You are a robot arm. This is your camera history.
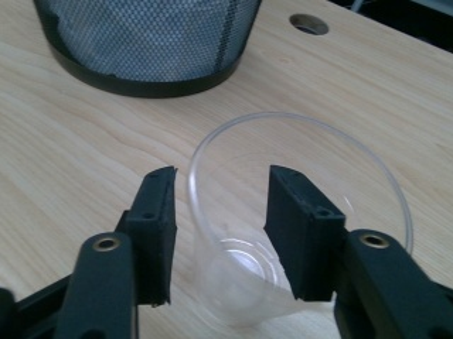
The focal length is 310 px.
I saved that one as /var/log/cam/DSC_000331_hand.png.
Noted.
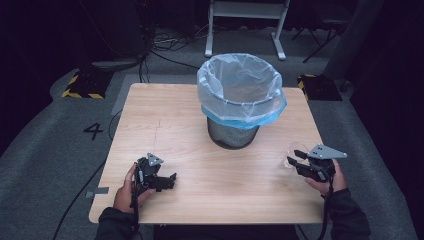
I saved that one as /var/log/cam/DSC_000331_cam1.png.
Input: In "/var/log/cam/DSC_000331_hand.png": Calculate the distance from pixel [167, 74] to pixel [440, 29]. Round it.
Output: 2.03 meters
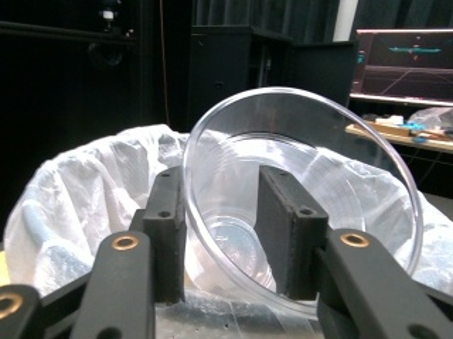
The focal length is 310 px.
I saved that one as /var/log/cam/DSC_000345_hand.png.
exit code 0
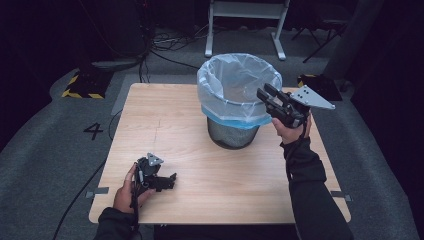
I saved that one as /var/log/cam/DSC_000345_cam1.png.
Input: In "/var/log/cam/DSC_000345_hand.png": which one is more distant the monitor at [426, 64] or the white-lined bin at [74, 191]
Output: the monitor
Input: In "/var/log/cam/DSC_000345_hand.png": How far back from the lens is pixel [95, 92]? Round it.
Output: 1.27 meters
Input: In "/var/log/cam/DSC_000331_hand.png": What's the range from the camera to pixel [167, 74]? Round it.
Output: 0.23 meters
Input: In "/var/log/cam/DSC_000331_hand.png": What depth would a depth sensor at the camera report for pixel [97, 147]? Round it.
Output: 0.21 meters
